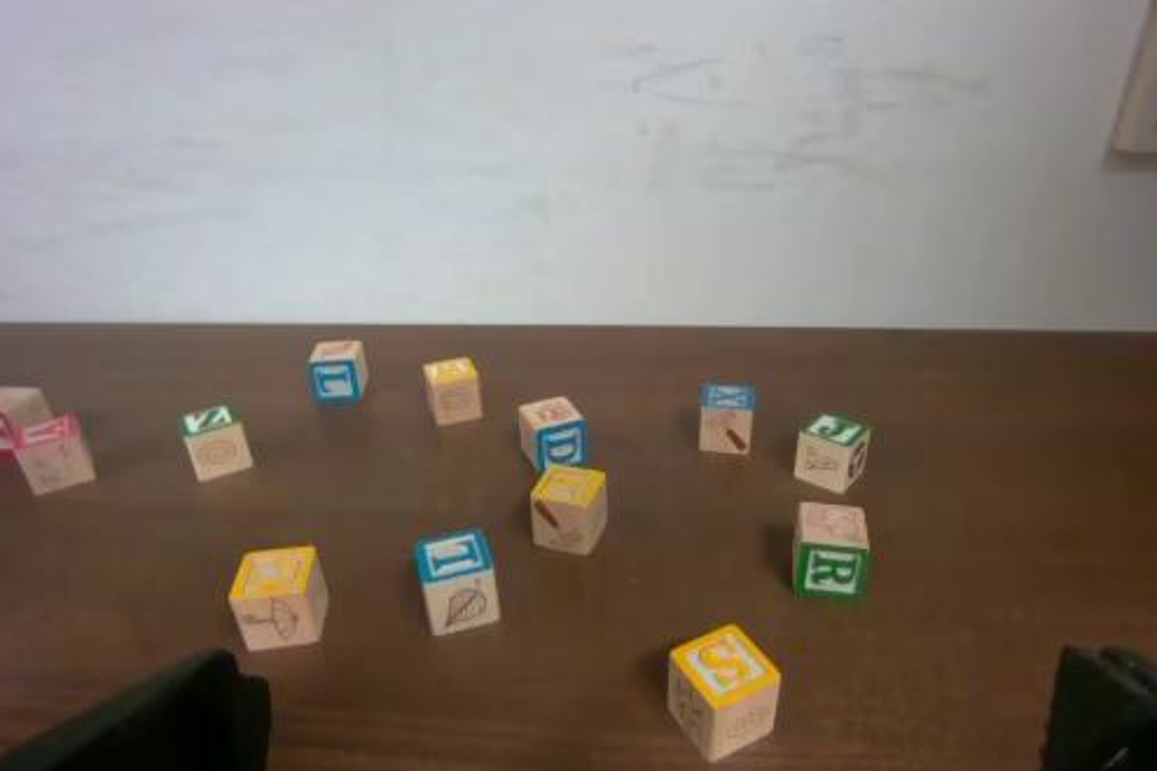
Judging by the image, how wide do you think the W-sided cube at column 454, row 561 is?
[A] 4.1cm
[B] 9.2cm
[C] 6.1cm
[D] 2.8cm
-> D
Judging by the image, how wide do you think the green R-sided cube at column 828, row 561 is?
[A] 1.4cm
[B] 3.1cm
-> B
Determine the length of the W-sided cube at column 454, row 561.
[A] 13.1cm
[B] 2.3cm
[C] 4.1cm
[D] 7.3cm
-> C
